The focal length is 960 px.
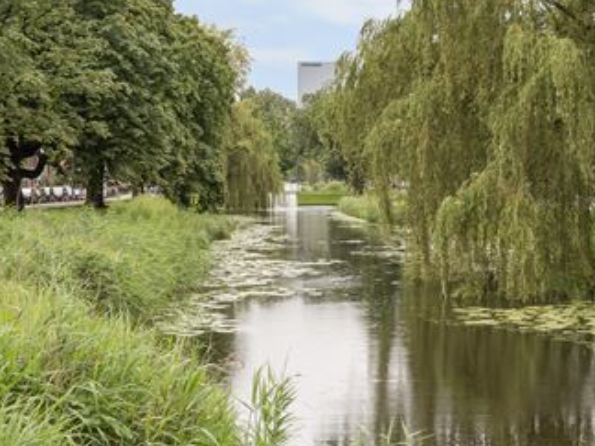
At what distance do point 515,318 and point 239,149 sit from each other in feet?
111

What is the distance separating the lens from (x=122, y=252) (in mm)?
16157

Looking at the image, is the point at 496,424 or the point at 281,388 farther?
the point at 496,424

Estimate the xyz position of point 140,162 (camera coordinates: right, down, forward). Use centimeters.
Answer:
(-437, -169, 2655)

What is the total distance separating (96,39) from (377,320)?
535 inches

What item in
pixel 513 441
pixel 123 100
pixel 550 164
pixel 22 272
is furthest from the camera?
pixel 123 100

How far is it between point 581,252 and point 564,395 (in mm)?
5171

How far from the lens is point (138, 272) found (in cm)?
1544

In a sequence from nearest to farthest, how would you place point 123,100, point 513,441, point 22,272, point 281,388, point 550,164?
1. point 281,388
2. point 513,441
3. point 22,272
4. point 550,164
5. point 123,100

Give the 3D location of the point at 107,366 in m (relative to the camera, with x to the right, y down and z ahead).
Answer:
(-1.26, 0.95, 6.38)

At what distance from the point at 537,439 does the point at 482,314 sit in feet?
22.2

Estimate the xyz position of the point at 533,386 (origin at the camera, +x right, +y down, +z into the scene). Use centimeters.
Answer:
(250, 173, 1032)

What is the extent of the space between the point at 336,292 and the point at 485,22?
6195 millimetres

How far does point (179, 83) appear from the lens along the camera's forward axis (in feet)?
93.8

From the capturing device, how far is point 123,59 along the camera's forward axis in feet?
83.7

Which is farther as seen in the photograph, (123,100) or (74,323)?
(123,100)

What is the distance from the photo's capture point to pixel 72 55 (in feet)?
77.6

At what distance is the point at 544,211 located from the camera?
1423 centimetres

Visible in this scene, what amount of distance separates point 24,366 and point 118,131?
2059 centimetres

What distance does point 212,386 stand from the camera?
23.1ft

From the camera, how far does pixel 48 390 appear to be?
5.76 meters

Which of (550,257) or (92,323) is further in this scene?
(550,257)

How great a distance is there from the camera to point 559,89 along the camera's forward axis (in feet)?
44.8
